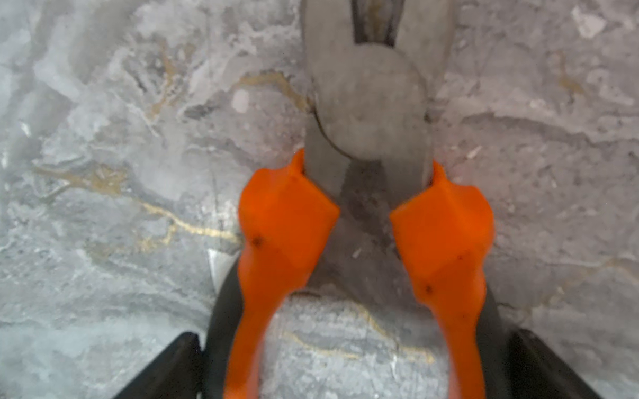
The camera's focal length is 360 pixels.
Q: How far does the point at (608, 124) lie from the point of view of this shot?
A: 2.7 in.
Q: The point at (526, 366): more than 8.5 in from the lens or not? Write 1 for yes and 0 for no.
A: 0
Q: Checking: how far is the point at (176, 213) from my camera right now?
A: 4.0 in.
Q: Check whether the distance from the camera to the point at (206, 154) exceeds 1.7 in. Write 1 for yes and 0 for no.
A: 1
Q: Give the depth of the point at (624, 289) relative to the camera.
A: 3.3 in.
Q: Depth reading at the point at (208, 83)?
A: 3.3 in.
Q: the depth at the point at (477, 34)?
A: 2.7 in.
